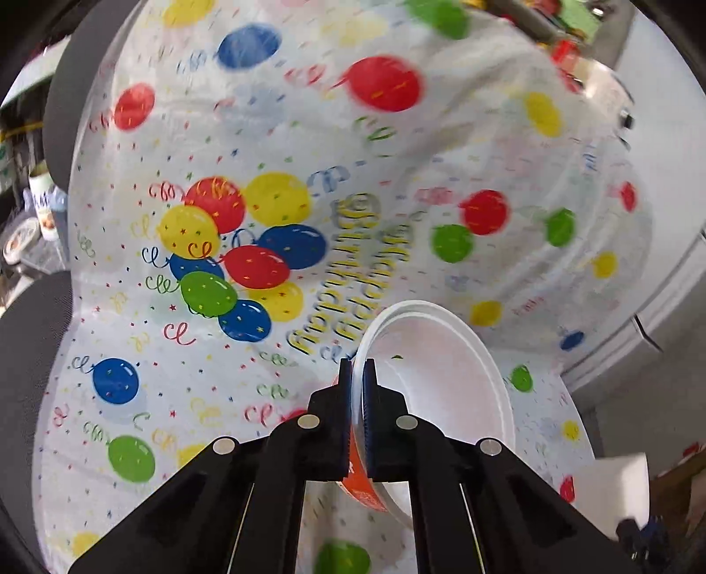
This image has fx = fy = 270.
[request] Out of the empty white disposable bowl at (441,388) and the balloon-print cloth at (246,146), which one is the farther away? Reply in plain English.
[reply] The empty white disposable bowl is the farther one.
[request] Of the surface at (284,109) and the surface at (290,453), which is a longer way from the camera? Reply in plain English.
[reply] Probably the surface at (284,109).
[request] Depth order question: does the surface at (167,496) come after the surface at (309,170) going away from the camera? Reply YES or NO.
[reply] NO
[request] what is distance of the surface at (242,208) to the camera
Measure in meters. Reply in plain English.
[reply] Around 0.168 meters.
